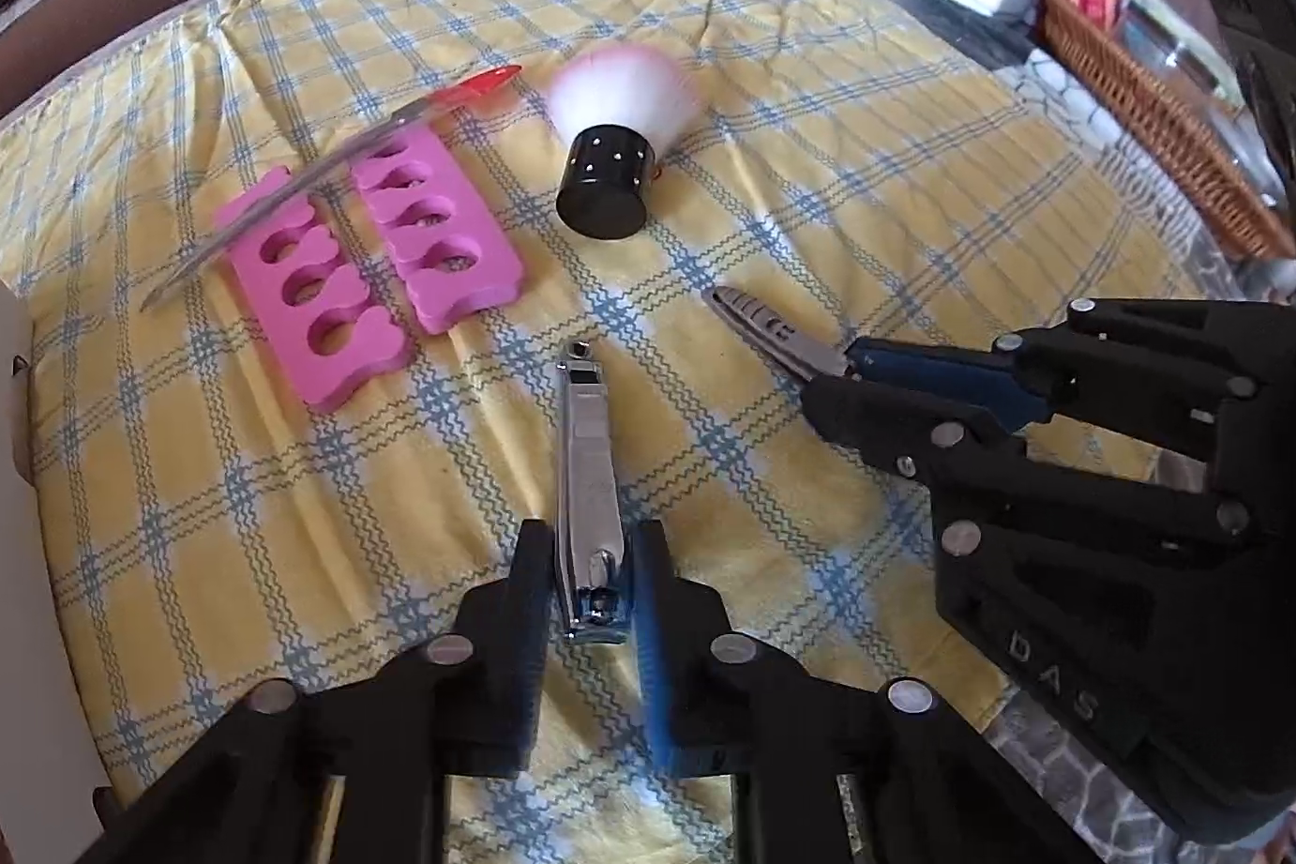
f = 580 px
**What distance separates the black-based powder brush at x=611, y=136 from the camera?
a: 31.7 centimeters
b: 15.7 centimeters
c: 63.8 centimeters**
b

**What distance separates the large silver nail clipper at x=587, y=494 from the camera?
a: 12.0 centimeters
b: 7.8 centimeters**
a

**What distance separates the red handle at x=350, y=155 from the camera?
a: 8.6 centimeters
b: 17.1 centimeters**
b

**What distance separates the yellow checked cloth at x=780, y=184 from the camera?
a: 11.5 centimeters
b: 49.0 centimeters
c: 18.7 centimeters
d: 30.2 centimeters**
c

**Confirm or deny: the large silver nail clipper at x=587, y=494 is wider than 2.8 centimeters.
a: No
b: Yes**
a

